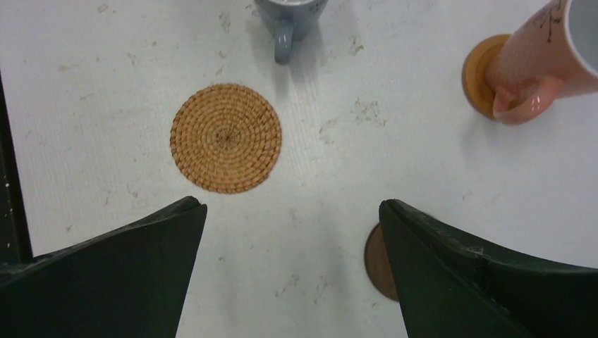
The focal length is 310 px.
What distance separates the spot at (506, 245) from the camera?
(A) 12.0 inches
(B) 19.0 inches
A

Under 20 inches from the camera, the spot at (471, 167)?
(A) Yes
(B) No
A

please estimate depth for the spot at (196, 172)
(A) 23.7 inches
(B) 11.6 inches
B

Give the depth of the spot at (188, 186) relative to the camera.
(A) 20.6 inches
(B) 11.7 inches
B

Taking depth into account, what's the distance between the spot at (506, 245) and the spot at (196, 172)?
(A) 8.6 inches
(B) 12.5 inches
B

